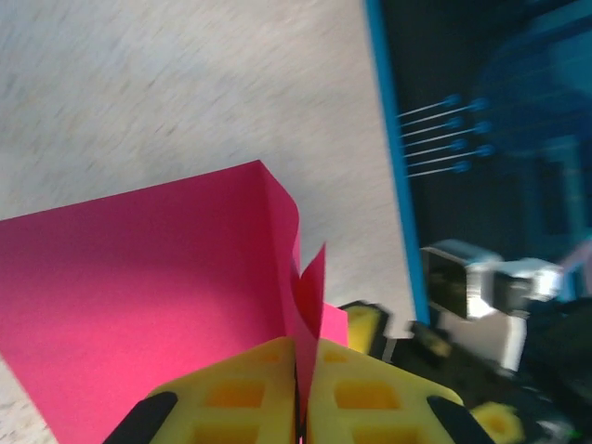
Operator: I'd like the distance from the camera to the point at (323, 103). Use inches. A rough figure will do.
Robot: 19
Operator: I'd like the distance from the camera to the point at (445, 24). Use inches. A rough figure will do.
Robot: 23
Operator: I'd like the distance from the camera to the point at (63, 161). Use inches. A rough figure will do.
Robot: 9
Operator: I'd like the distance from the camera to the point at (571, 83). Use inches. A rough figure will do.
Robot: 20
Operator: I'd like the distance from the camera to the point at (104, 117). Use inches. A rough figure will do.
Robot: 10
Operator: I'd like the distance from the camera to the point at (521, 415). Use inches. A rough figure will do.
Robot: 7
